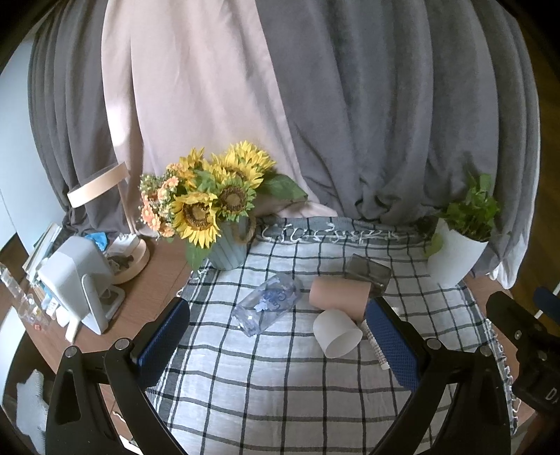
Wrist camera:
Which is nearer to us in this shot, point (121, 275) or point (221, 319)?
Point (221, 319)

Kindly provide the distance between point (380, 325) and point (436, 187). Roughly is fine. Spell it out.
Fifty-six centimetres

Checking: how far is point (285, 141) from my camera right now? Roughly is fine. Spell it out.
Fifty centimetres

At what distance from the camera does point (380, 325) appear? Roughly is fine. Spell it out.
Eight centimetres

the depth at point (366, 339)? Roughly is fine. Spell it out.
Thirty-three centimetres

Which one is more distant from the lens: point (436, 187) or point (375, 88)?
Point (436, 187)

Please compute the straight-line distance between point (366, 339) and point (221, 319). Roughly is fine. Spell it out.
Twenty-seven centimetres

